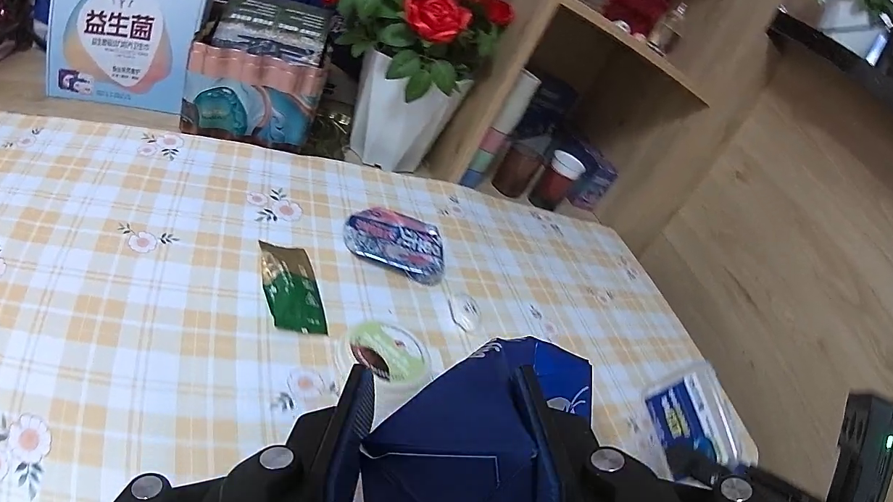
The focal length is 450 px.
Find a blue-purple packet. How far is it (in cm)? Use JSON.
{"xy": [388, 237], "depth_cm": 51.3}
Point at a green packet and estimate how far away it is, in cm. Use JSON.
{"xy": [288, 273], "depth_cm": 40.9}
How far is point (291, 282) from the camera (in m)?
0.400
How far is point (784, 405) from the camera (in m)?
0.609
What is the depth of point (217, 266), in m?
0.397
